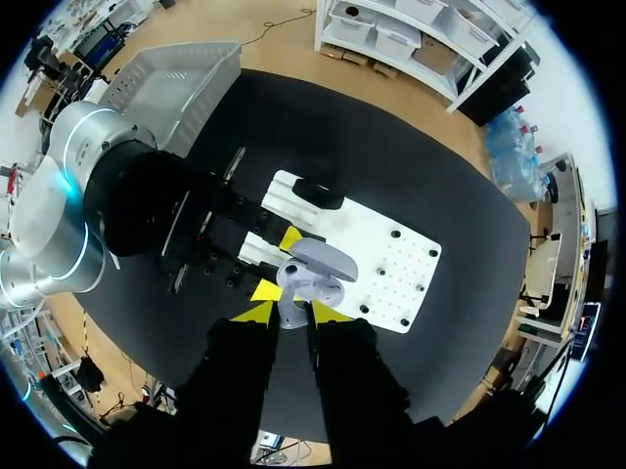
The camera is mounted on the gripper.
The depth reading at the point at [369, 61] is 114.8 cm.
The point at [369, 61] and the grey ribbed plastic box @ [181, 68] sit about 148.6 cm from each other.
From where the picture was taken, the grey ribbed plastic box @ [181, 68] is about 31.5 cm away.
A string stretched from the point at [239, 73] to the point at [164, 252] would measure 36.7 cm.
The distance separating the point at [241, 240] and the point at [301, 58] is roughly 155.0 cm.
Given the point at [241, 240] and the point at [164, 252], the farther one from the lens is the point at [241, 240].
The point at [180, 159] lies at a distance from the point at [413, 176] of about 39.7 cm.
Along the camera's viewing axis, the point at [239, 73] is 31.0 cm out.
